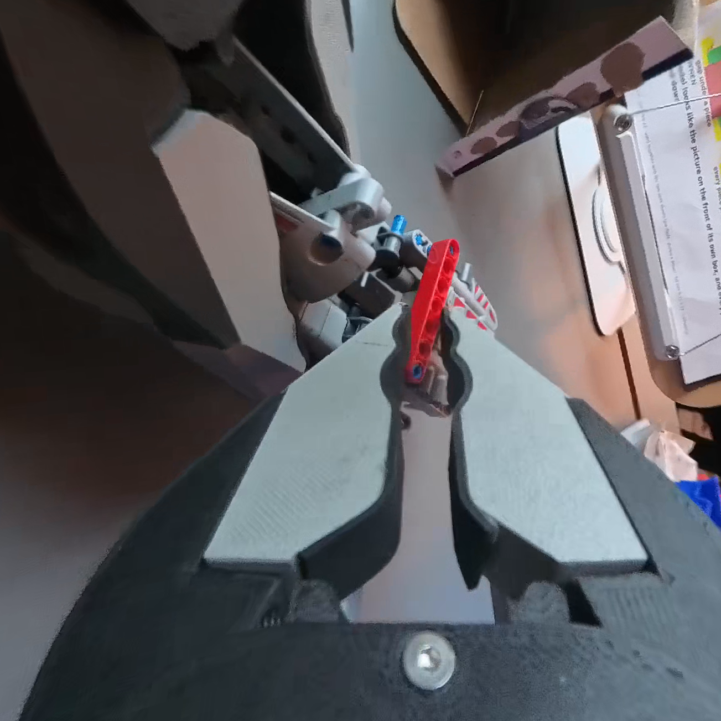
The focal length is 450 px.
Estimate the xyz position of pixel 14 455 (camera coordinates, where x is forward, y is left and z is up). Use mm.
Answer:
(141, 93, -26)

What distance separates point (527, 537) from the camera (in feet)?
0.211

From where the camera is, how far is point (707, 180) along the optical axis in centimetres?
30.6

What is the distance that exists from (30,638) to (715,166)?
0.458 meters

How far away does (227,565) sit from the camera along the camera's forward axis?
6.8 centimetres

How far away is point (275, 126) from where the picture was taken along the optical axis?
0.392ft

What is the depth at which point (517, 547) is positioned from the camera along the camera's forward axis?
0.210 feet

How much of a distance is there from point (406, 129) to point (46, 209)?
24.1cm

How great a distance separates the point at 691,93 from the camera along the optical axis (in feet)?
0.953

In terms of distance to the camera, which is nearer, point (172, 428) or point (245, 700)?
point (245, 700)

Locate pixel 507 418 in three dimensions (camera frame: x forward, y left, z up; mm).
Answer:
(87, -31, -11)

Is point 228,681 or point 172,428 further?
point 172,428

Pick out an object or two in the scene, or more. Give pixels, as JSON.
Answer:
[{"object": "red beam", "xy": [431, 305]}]

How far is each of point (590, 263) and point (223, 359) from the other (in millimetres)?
426

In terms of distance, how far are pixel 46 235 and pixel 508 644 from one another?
7.5 cm

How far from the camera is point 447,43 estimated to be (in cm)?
28.7

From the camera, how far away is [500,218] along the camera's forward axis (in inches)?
12.60
